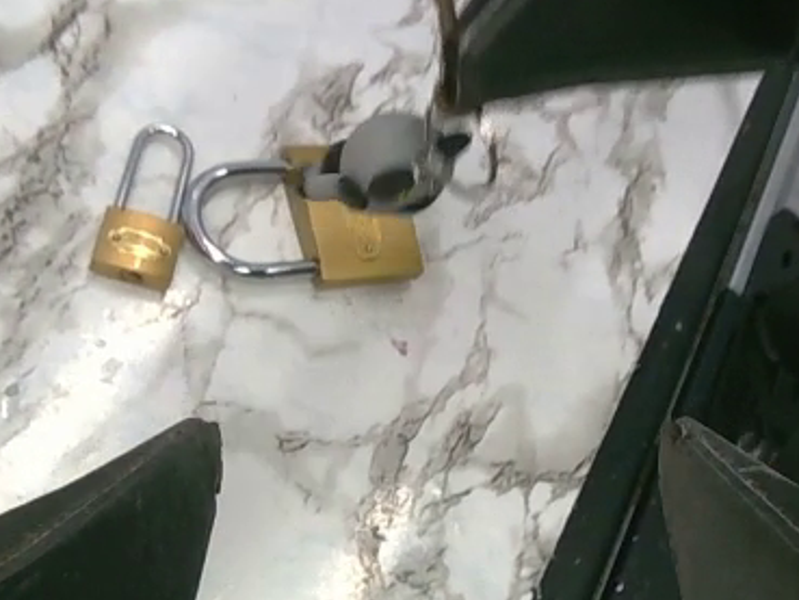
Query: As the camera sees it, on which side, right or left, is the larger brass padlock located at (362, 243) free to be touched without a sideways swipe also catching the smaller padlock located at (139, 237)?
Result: Right.
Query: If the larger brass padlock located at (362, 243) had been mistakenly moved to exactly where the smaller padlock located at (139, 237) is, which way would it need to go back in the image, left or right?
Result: Right.
